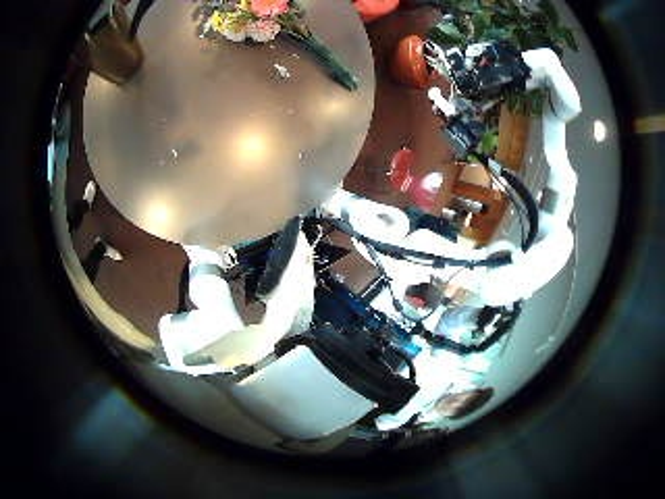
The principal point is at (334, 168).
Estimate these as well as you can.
The distance from the camera to point column 281, row 42 comes out to 0.3 m.
The distance from the camera to point column 408, row 96 comes out to 2.1 m.
The distance from the camera to point column 410, row 71 comes out to 1.4 m.
The distance from the camera to point column 377, row 109 comes out to 1.7 m.
The distance from the camera to point column 264, row 140 comes out to 0.3 m.
The distance from the camera to point column 264, row 57 comes out to 0.3 m.
The range from the camera to point column 379, row 57 is 1.6 m.
The real-world distance between point column 410, row 71 and point column 379, row 57 is approximately 0.4 m.
